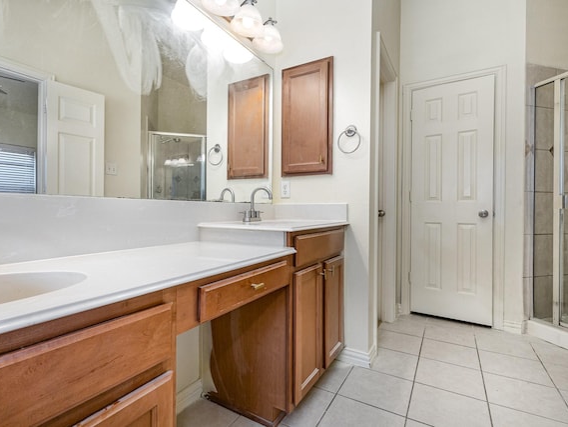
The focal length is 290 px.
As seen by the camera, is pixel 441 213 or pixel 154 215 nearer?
pixel 154 215

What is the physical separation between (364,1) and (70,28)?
1613 millimetres

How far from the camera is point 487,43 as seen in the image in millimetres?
2451

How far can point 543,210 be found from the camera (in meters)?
2.34

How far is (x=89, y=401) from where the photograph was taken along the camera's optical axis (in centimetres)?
56

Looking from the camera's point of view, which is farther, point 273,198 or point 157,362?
point 273,198

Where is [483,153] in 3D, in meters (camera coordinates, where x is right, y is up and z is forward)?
(1.62, 0.49, 2.44)

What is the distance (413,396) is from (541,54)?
107 inches

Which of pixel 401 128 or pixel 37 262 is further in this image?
pixel 401 128

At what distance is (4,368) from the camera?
43 cm

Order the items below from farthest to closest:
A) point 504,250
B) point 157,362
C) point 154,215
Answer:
point 504,250 → point 154,215 → point 157,362

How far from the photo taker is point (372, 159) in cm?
185

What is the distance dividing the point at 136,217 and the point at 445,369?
1.92m

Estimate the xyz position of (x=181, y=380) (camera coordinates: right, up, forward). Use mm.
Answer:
(-503, -813, 1407)

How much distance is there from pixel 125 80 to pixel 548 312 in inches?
126

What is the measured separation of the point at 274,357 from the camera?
4.21 ft

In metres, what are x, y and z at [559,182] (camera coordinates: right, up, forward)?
(2.09, 0.23, 2.29)

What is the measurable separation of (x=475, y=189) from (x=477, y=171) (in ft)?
0.48

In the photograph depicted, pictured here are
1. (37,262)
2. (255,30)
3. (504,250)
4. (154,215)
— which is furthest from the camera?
(504,250)

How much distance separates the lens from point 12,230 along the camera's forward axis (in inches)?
33.8

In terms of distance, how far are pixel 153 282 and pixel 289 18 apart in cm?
212

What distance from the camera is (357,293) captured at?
1854 millimetres

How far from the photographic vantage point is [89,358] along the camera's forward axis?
544 mm
